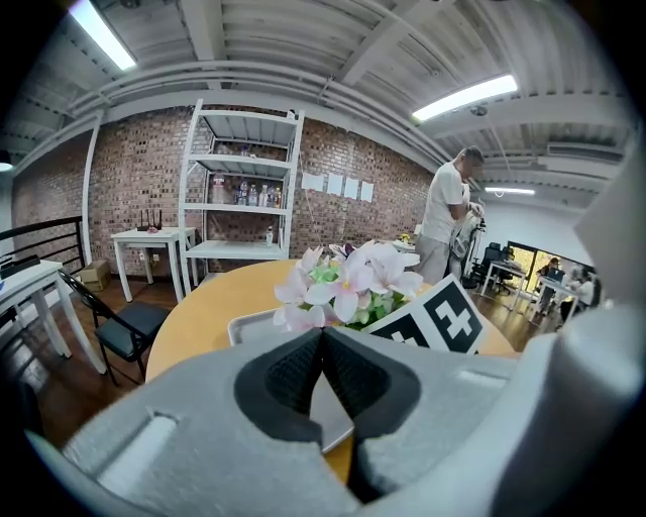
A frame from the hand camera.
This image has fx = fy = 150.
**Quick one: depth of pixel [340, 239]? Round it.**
2.4 metres

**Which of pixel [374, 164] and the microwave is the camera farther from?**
no microwave visible

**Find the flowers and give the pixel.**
[349, 283]

